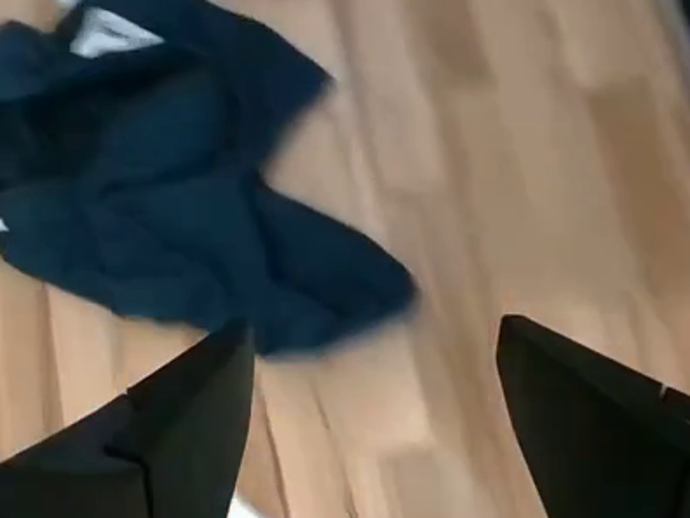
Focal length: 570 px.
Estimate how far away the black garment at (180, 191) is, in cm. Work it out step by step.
Physical size: about 19.3 cm
Edge pixels: (119, 315), (264, 24)
Apparent size = sqrt((264 - 119)^2 + (315 - 24)^2) = 325 px
Distance = focal length * physical size / apparent size = 570 * 19.3 / 325 = 33.8 cm
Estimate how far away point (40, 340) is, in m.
0.354
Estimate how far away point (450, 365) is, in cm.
30.9
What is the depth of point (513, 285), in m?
0.310
